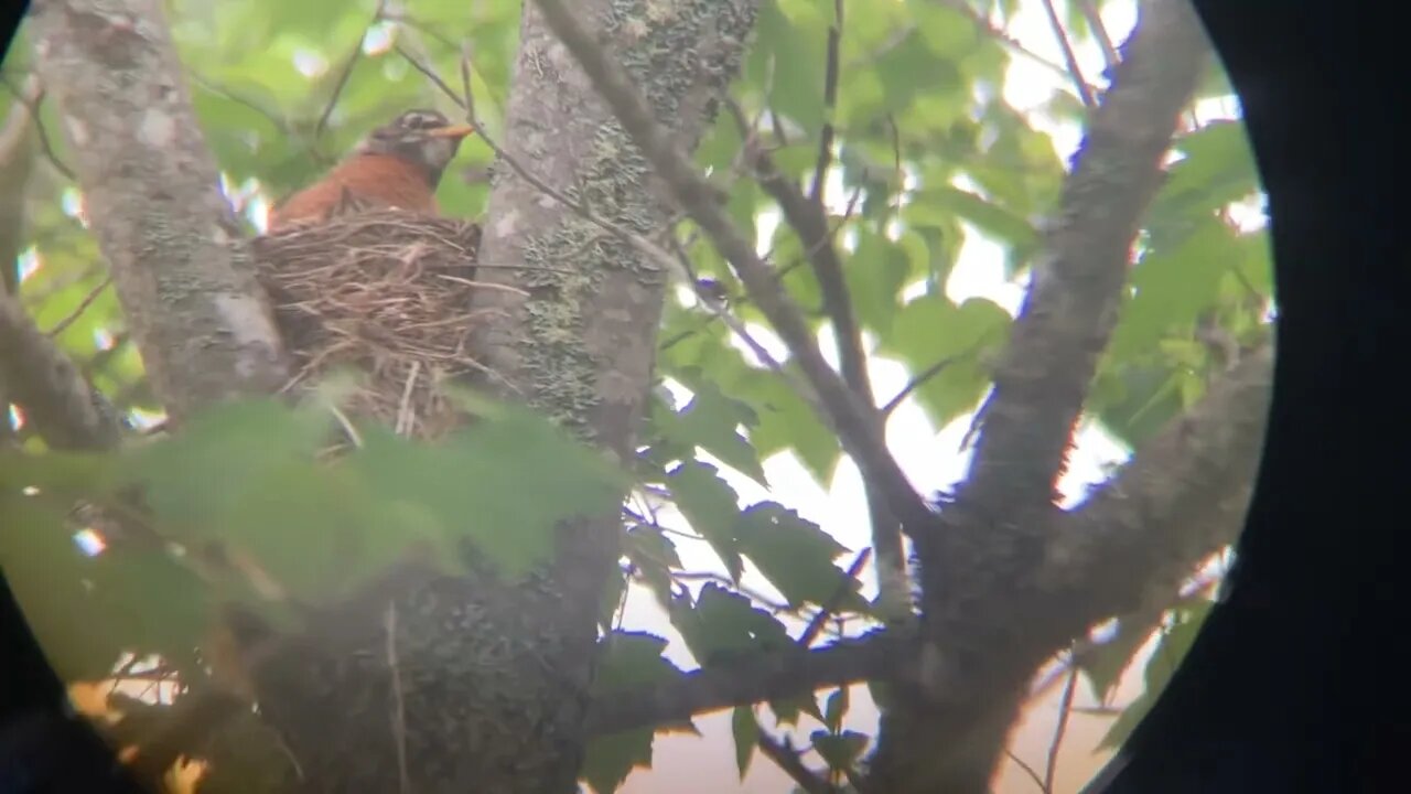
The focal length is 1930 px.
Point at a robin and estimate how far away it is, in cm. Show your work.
Location: (381, 171)
Endpoints: (270, 227), (473, 127)
Span in pixels = √((473 - 270)² + (227 - 127)²) = 226 px
Physical span ≈ 11.5 cm
Distance = focal length × physical span / span in pixels = 1930 × 11.5 / 226 = 98.2 cm
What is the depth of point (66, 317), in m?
0.765
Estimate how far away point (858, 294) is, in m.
0.796
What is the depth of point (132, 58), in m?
0.782
